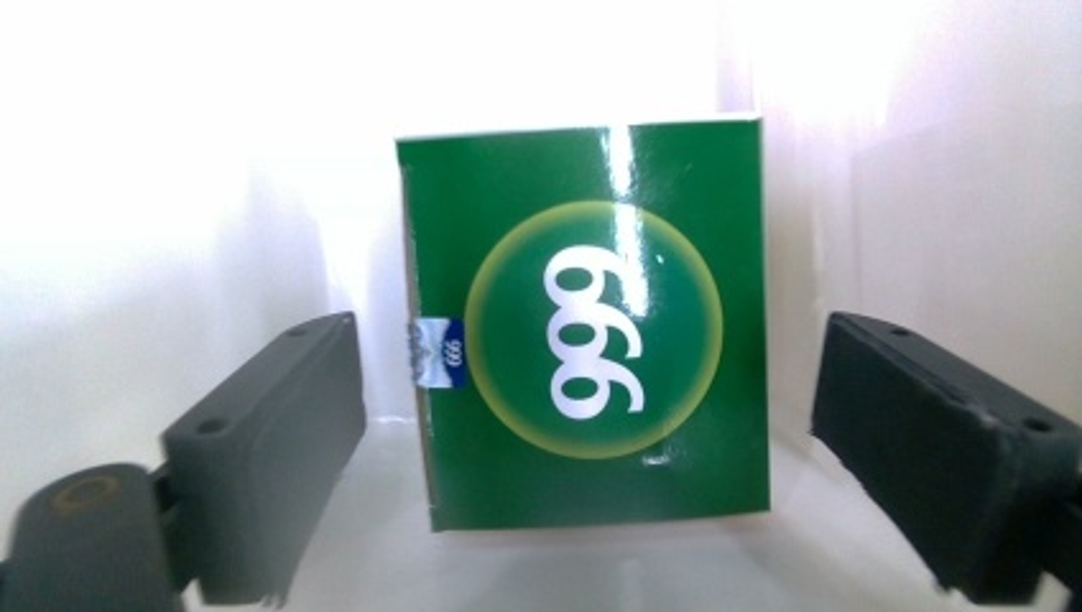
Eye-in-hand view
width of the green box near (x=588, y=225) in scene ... 75 millimetres.
